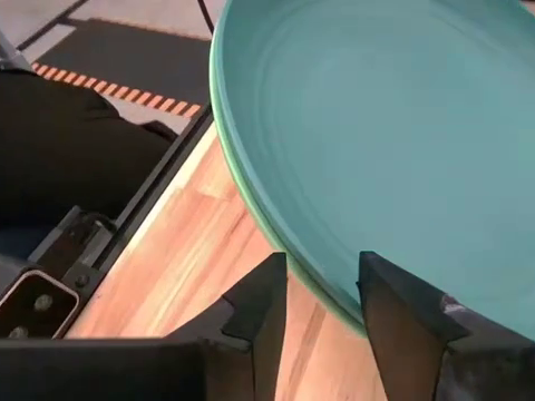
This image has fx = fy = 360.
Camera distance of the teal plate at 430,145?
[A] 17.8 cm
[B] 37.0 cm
[A] 17.8 cm
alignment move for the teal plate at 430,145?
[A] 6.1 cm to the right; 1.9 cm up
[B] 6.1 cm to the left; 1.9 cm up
[A] 6.1 cm to the right; 1.9 cm up
